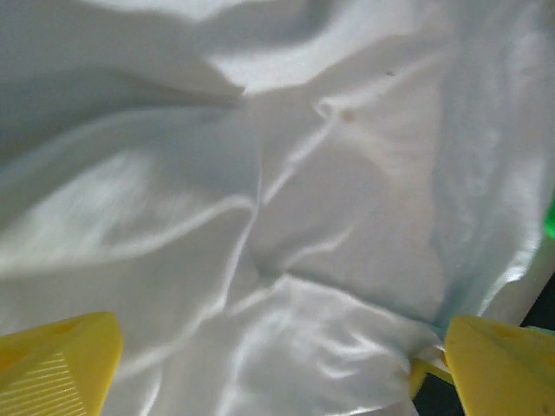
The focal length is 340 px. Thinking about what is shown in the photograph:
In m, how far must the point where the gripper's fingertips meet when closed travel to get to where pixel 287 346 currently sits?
0.147

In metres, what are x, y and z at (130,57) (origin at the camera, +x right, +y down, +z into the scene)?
(-0.047, -0.048, 0.106)

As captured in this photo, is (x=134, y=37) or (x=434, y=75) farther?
(x=434, y=75)

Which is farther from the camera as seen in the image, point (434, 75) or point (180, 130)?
point (434, 75)

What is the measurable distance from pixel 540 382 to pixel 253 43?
0.127 metres

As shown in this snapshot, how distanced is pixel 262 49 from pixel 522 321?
70.7 centimetres

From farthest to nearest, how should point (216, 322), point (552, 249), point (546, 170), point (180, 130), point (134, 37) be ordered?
point (552, 249), point (546, 170), point (216, 322), point (180, 130), point (134, 37)

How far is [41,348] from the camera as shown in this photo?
7.0 cm

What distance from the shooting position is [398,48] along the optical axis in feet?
0.540

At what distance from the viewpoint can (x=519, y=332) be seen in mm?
77

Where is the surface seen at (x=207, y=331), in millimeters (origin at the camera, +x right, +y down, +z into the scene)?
(-37, 66, 180)

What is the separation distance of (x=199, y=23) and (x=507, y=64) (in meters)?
0.212

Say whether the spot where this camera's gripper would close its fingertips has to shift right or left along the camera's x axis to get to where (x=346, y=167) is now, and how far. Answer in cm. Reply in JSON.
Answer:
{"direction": "right", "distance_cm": 3.6}

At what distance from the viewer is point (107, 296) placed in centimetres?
13.8

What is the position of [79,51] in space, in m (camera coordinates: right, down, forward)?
(-0.058, -0.046, 0.098)

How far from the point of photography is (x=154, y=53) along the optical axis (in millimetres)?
109

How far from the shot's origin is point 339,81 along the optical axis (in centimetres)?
15.4

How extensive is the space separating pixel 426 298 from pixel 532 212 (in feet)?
0.575

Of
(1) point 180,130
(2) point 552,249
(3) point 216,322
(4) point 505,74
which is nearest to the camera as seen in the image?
(1) point 180,130

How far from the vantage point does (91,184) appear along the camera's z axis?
0.381ft

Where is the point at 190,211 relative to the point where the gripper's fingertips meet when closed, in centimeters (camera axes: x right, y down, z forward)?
(-3.8, -3.3, 4.9)

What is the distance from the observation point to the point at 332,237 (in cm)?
20.1

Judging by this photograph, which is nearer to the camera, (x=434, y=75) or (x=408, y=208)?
(x=434, y=75)

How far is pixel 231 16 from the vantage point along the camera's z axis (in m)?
0.117

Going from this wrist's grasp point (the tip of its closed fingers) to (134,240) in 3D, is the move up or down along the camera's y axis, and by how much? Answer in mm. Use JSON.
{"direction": "up", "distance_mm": 21}

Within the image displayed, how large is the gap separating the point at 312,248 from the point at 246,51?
0.369 ft

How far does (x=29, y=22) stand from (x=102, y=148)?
0.127 ft
